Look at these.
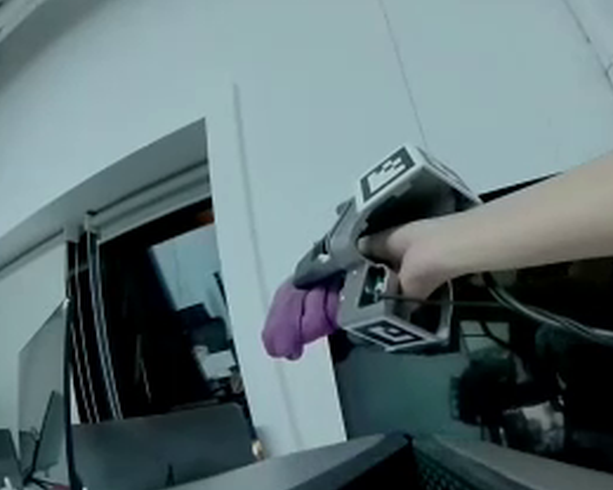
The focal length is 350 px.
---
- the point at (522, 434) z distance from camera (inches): 12
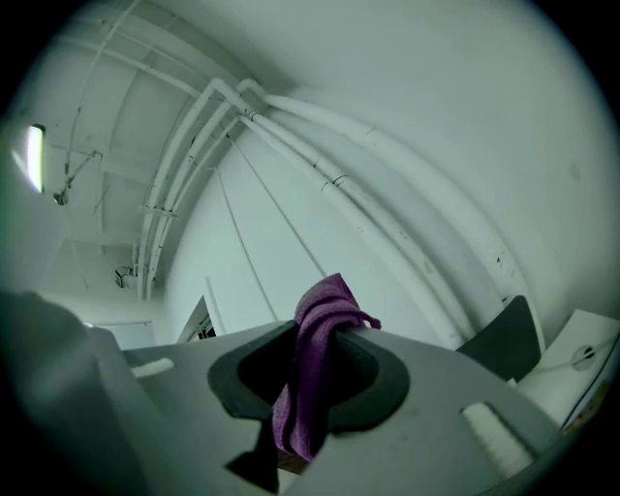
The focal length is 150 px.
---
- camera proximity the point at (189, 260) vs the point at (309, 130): point at (309, 130)
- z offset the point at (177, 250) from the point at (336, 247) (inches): 42
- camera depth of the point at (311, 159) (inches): 21
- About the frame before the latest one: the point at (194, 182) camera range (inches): 51
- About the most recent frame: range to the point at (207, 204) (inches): 46
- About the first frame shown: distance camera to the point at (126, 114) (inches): 50
